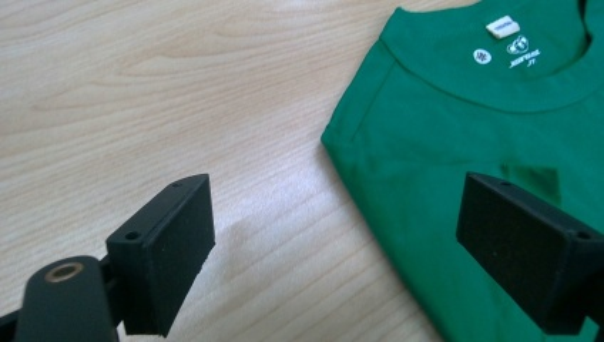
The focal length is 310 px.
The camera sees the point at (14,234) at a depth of 4.9 inches.
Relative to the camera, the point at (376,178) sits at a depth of 5.6 inches.
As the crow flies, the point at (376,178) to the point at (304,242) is 1.7 inches.
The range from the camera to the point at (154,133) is 5.7 inches.
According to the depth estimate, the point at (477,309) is 5.1 inches from the camera.
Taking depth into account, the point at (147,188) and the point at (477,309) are 5.9 inches apart.
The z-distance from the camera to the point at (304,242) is 5.3 inches.
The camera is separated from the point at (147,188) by 5.4 inches.
